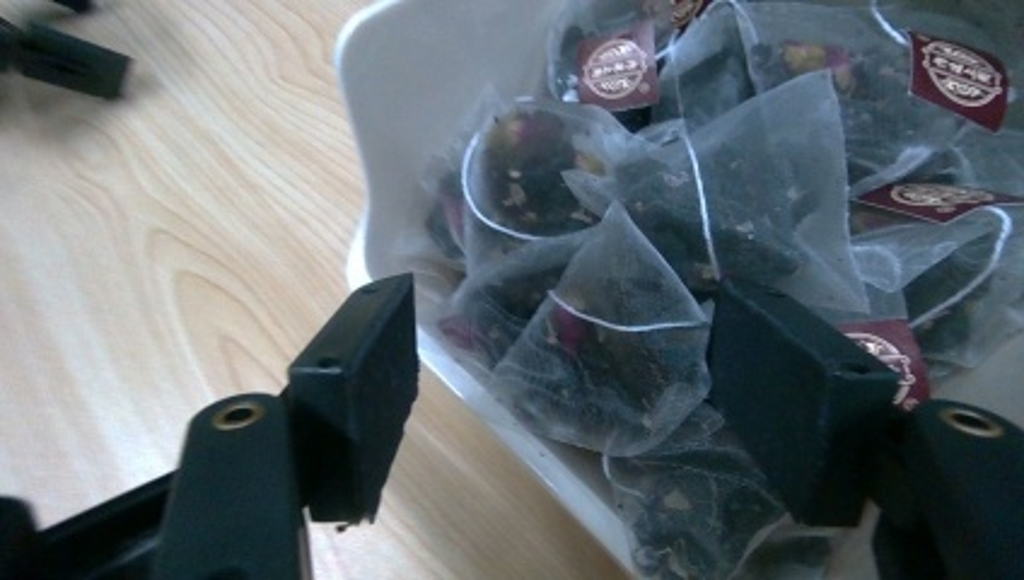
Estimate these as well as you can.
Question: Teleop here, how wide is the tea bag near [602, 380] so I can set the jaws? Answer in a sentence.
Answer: The tea bag near [602, 380] measures 0.036 m across.

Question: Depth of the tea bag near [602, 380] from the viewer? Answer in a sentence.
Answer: The tea bag near [602, 380] is at a depth of 0.105 m.

